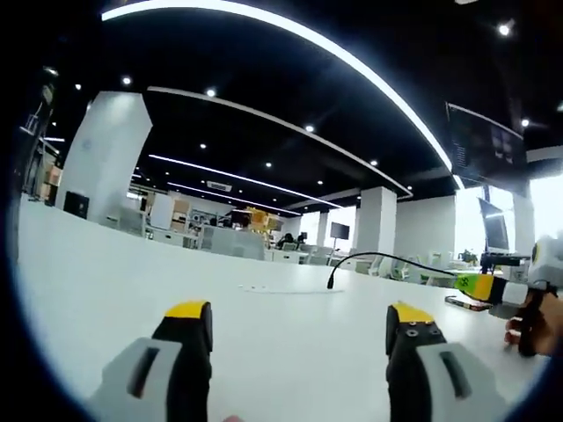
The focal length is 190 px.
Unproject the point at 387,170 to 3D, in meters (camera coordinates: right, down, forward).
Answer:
(2.103, -1.049, 3.772)

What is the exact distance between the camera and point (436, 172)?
324.0 cm

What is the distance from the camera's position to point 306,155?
385.7cm

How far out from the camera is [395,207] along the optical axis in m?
4.324

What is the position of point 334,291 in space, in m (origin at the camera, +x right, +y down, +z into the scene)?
(0.111, 0.212, 0.484)

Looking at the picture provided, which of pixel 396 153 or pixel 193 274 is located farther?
pixel 396 153

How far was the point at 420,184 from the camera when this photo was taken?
12.791 feet

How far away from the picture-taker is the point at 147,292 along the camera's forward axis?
20.3cm

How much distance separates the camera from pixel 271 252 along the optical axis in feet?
8.098

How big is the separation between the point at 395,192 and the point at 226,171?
478.9 centimetres

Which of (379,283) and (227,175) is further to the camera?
(227,175)

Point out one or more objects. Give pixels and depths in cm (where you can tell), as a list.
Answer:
- white table (106,290)
- cable (387,256)
- connector (332,283): 51.2 cm
- faint flat strip (264,289): 41.0 cm

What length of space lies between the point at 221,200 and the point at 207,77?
397.2cm

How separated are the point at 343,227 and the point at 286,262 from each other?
2.295 meters

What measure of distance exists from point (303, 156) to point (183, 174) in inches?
152.18

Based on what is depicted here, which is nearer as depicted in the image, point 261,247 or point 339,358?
point 339,358

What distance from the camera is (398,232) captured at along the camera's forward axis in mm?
5024

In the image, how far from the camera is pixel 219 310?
0.236 meters
